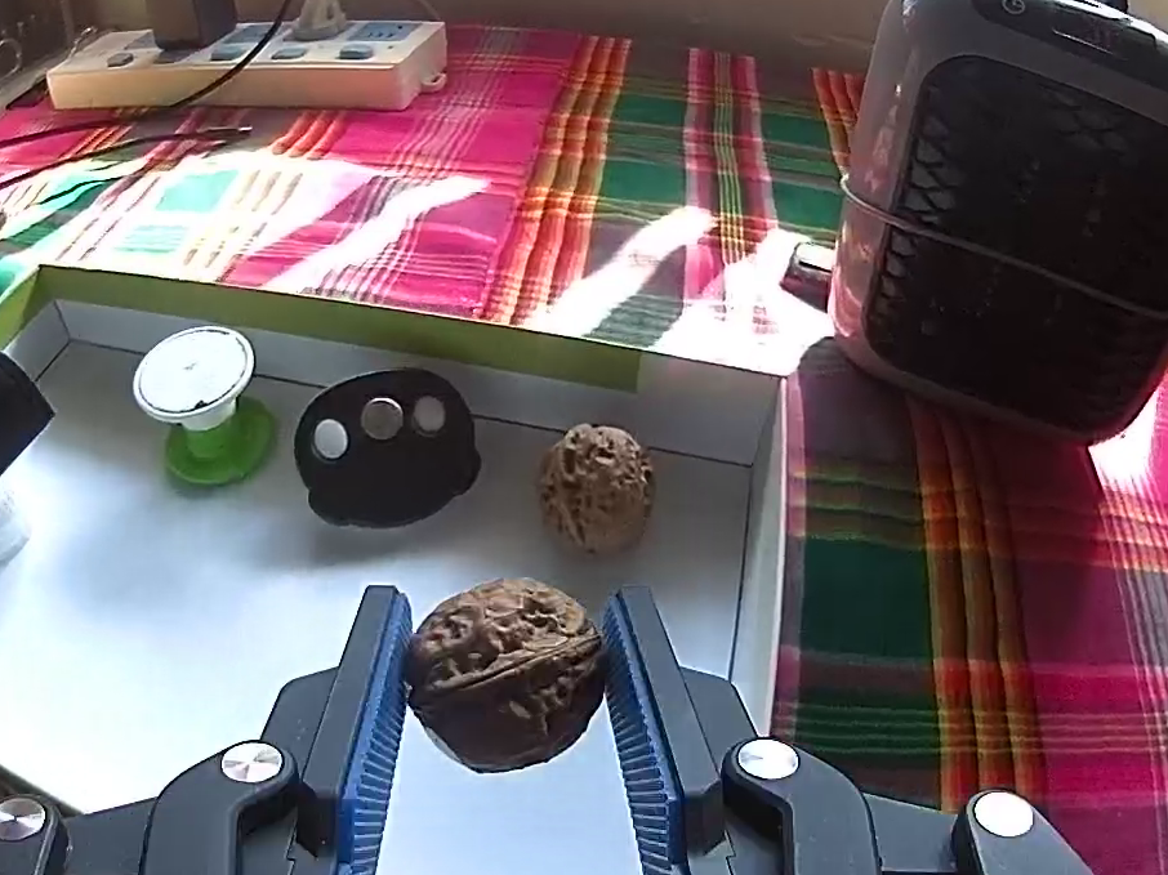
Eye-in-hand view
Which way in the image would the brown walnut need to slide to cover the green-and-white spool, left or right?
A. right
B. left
B.
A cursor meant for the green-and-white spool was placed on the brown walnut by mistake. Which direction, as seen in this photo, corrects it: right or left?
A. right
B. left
B.
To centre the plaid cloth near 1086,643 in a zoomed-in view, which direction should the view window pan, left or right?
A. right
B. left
A.
